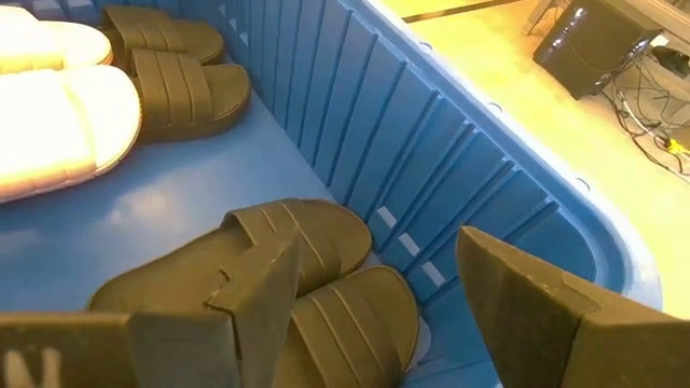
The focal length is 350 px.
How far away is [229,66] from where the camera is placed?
16.10 inches

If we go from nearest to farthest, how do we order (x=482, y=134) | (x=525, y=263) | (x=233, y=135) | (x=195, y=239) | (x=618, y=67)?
(x=525, y=263), (x=482, y=134), (x=195, y=239), (x=233, y=135), (x=618, y=67)

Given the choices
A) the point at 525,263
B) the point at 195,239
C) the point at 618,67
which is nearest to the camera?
the point at 525,263

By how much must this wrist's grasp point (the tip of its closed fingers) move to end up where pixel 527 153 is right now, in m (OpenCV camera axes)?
(0.087, -0.039, 0.078)

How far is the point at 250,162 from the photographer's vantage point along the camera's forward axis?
39.1cm

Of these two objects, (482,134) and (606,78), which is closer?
(482,134)

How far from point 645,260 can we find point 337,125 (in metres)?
0.23

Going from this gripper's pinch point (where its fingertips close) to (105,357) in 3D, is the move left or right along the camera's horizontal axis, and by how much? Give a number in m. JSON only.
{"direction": "left", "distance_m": 0.035}

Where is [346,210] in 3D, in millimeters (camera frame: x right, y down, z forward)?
(0, 18, 340)

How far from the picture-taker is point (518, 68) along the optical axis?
237.5 centimetres

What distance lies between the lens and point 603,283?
15.7 cm

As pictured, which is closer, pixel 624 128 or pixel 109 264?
pixel 109 264

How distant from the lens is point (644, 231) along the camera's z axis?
5.653ft

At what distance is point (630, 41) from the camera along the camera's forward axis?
197.3 centimetres

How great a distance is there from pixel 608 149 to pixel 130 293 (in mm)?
2510

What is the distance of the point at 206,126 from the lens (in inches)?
14.93

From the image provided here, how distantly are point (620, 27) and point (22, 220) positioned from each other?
106.15 inches

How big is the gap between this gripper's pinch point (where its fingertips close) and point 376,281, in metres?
0.20

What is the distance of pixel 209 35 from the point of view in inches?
17.16

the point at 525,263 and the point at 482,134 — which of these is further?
the point at 482,134

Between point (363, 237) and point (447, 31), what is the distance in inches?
100.64

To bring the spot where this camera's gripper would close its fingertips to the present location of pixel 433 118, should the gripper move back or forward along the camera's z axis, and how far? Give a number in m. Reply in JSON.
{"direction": "forward", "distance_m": 0.116}

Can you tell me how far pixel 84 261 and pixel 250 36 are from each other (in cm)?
28.3

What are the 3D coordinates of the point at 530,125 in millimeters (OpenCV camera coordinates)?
(1083, -392, 2035)

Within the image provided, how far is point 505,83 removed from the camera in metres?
2.24

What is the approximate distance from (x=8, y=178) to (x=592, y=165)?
234.3cm

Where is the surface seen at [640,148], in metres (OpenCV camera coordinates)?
(1.813, -0.271, 2.122)
